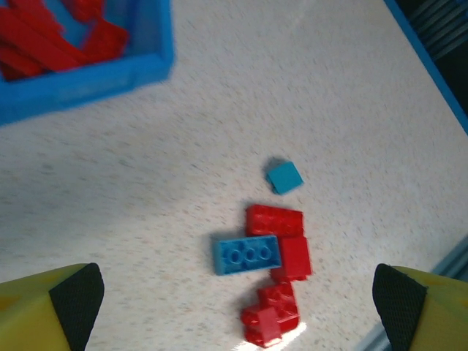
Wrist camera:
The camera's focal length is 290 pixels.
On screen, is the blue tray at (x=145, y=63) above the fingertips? yes
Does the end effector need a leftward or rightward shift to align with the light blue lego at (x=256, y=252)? right
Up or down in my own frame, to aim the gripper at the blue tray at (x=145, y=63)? up
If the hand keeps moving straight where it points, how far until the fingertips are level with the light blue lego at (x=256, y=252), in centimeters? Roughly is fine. ~15 cm
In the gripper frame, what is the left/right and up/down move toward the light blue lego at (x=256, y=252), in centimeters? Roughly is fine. right 2 cm, then down 13 cm
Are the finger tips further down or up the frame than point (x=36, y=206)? down
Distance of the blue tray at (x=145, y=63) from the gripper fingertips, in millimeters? ~232 mm
